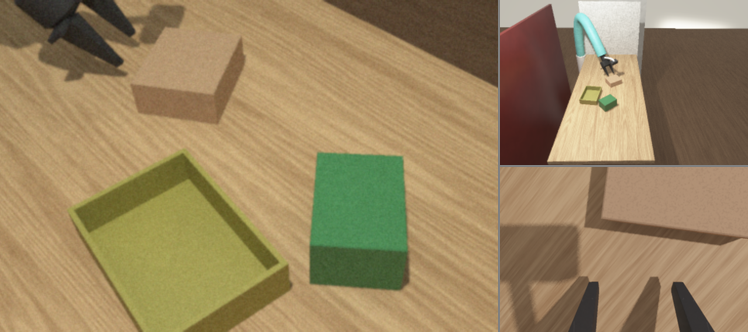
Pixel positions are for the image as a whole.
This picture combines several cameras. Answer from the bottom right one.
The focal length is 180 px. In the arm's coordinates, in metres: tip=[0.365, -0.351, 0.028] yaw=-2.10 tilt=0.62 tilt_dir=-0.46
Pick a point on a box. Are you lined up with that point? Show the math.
Box: pixel (699, 171)
Going straight down, the gripper lands at: (634, 275)
Error right in the image: about 0.032 m
Error up in the image: about 0.065 m
Image right, in the arm's axes = (cos(yaw), sin(yaw)) = (cos(-2.10), sin(-2.10)) = (-0.505, -0.863)
Image up, in the arm's axes = (-sin(yaw), cos(yaw)) = (0.863, -0.505)
Move = error right * image right + error up * image up = 0.032 * (-0.505, -0.863) + 0.065 * (0.863, -0.505) = (0.040, -0.060) m
New position = tip + move = (0.365, -0.351) + (0.040, -0.060) = (0.405, -0.411) m
Length of the move = sqrt(0.040^2 + (-0.060)^2) = 0.072 m
Lined up (within 0.02 m)? 0.072 >= 0.02, so no
